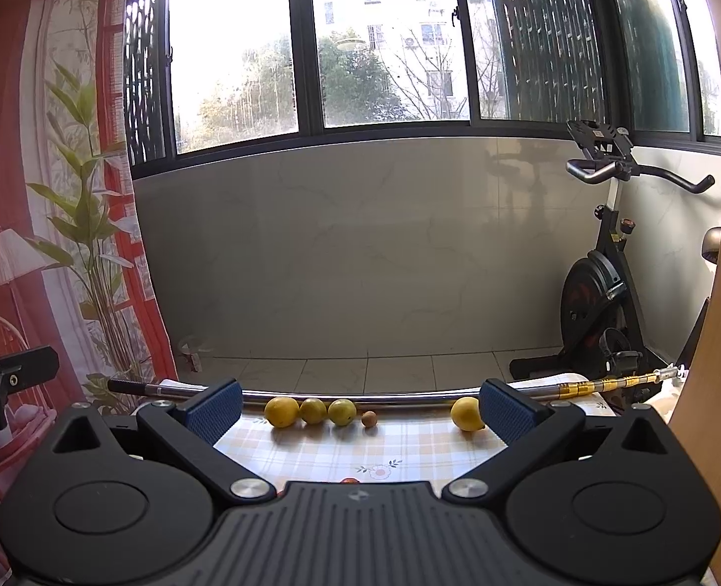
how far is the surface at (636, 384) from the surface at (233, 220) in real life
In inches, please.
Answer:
62.6 inches
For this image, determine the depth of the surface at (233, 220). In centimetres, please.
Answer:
158.1 centimetres
